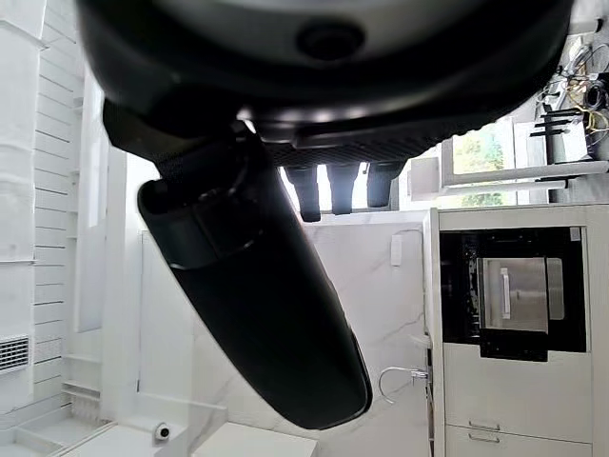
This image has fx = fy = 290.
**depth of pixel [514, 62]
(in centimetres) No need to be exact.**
~5 cm

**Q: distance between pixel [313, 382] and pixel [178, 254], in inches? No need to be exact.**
~2 in

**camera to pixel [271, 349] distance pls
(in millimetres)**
~80 mm

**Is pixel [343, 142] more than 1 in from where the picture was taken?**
Yes

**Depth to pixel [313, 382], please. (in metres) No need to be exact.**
~0.09 m

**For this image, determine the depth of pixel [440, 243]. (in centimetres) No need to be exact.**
~144 cm

